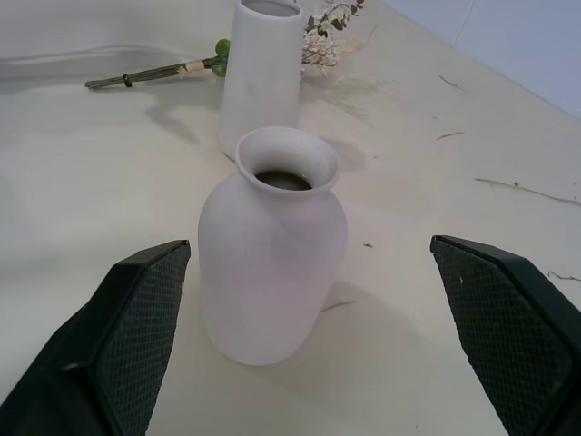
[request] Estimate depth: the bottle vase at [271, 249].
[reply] It's about 15.5 centimetres away.
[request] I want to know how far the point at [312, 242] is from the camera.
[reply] Estimated at 15.6 centimetres.
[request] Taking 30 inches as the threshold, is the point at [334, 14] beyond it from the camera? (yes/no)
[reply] No.
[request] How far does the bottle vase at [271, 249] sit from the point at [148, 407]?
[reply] 8.9 centimetres or so.
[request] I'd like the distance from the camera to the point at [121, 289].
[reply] About 6.8 centimetres from the camera.
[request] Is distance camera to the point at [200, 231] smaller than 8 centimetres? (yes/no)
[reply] No.
